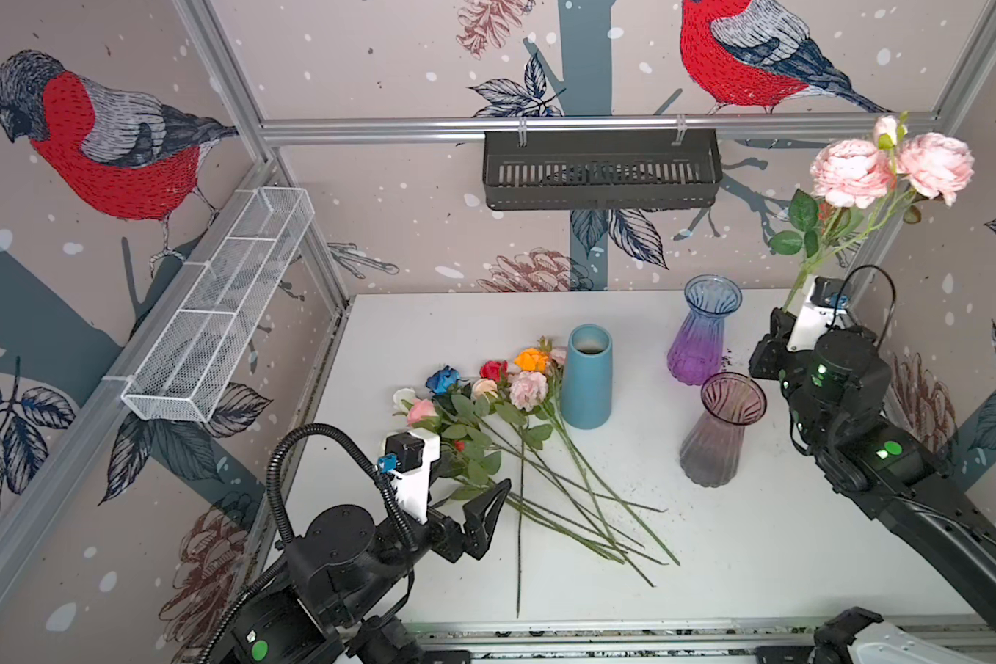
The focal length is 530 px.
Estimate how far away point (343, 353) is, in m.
1.167
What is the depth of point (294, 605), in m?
0.488
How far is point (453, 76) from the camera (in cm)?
92.5
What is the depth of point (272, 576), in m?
0.495
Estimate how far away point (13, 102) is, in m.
0.565
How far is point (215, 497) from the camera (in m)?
0.861
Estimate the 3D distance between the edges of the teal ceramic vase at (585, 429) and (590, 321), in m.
0.230
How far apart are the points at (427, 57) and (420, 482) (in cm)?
72.4
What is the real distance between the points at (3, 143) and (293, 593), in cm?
55.7
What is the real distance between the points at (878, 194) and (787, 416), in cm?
58.2
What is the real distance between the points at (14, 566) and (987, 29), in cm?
141.4
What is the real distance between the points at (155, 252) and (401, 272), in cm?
53.0
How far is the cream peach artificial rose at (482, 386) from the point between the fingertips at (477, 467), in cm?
39.7
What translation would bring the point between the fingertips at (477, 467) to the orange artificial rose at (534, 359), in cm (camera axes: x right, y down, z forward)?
4.4, -11.7, 42.3
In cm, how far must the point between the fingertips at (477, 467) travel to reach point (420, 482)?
11.2
